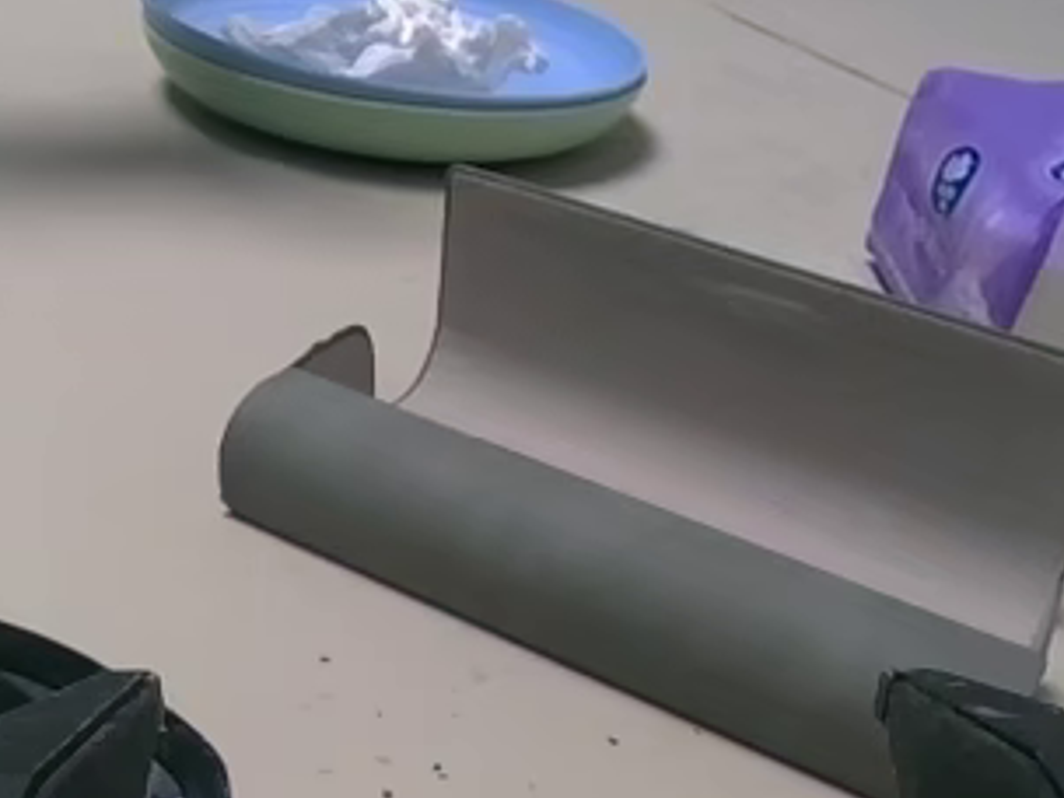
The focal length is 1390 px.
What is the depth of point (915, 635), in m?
0.224
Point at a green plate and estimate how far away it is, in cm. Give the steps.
Position in the image: (390, 117)
Edges: (173, 82), (597, 137)
Apparent size = sqrt((597 - 173)**2 + (137 - 82)**2) = 428 px
Real size ~ 14.8 cm
Distance = focal length * real size / apparent size = 1390 * 14.8 / 428 = 48.1 cm
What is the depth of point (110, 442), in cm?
29.1
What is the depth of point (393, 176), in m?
0.462
